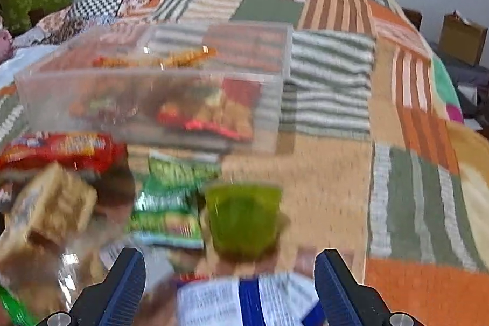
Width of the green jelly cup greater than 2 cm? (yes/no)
Yes
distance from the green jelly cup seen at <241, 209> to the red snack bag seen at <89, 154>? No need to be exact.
Approx. 11 cm
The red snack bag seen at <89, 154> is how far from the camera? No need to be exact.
Approx. 22 cm
